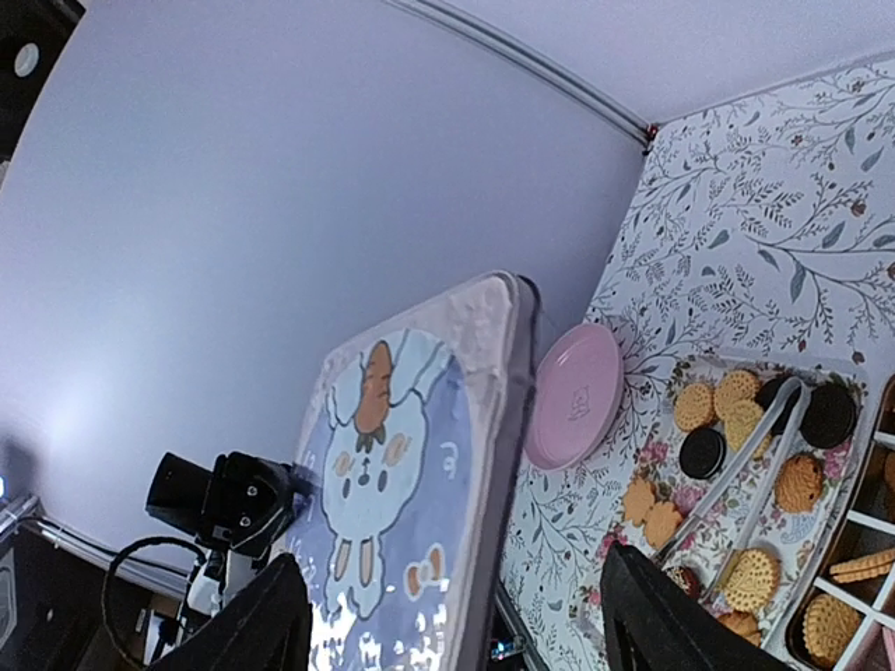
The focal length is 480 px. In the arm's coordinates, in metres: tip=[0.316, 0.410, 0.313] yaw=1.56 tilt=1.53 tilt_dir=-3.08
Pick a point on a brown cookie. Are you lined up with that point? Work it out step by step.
Brown cookie: pixel (800, 481)
Going straight down, the gripper lands at: (885, 620)
Gap right in the image ≈ 0.002 m
Gap up in the image ≈ 0.120 m
Image right, in the arm's axes = (cos(yaw), sin(yaw)) = (cos(1.56), sin(1.56)) = (0.011, 1.000)
Image up, in the arm's axes = (-sin(yaw), cos(yaw)) = (-1.000, 0.011)
Move = gap right × image right + gap up × image up = 0.002 × (0.011, 1.000) + 0.120 × (-1.000, 0.011) = (-0.120, 0.003) m
New position = tip + move = (0.316, 0.410) + (-0.120, 0.003) = (0.196, 0.413) m
Distance to move = √((-0.120)² + 0.003²) = 0.120 m
Lined up (within 0.02 m)? 0.120 ≥ 0.02, so no
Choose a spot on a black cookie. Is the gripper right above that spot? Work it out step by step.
Black cookie: pixel (704, 448)
Going straight down, the gripper lands at: (885, 620)
Gap right in the image ≈ -0.050 m
Gap up in the image ≈ 0.209 m
Image right, in the arm's axes = (cos(yaw), sin(yaw)) = (cos(1.56), sin(1.56)) = (0.011, 1.000)
Image up, in the arm's axes = (-sin(yaw), cos(yaw)) = (-1.000, 0.011)
Move = gap right × image right + gap up × image up = -0.050 × (0.011, 1.000) + 0.209 × (-1.000, 0.011) = (-0.210, -0.048) m
New position = tip + move = (0.316, 0.410) + (-0.210, -0.048) = (0.106, 0.362) m
Distance to move = √((-0.210)² + (-0.048)²) = 0.215 m
Lined up (within 0.02 m)? 0.215 ≥ 0.02, so no
